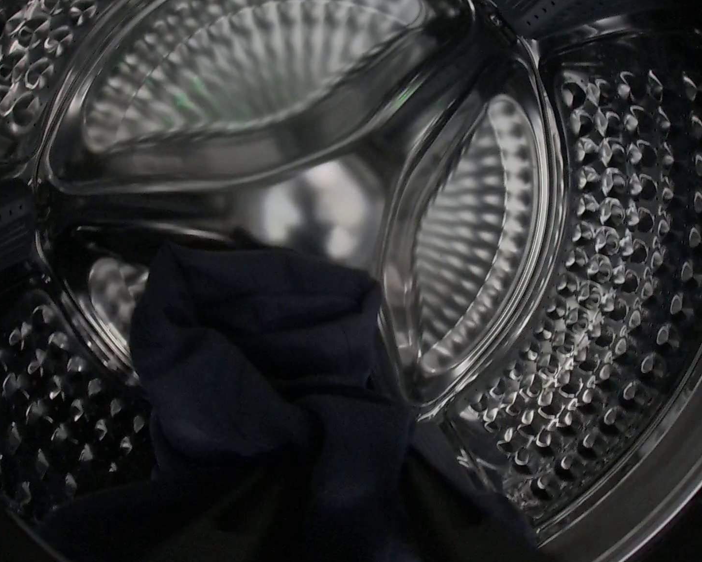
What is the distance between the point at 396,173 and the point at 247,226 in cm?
10.1

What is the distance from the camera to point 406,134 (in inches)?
6.05

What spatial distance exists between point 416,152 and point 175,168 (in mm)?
159

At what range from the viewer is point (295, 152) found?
0.470ft

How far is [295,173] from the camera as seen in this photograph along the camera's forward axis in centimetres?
14.8

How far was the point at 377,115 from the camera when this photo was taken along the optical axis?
0.146 meters

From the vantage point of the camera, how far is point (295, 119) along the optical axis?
0.139 metres

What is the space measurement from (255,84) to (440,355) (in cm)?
28.5

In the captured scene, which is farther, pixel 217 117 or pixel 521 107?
pixel 521 107

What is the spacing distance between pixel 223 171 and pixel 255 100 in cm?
5.0

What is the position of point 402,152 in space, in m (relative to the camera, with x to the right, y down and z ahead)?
(0.034, -0.085, 0.155)

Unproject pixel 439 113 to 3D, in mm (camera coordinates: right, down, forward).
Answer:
(63, -120, 158)

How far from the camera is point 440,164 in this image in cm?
17.2

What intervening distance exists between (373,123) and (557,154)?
19.0 centimetres

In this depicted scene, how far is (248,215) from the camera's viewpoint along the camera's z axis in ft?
0.502

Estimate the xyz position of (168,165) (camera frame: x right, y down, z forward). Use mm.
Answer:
(-119, -80, 138)

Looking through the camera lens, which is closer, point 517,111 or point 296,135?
point 296,135

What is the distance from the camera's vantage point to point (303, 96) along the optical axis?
0.139m

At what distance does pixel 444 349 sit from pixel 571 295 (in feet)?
0.480

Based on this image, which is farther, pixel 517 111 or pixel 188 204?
pixel 517 111

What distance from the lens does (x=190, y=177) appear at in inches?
5.57
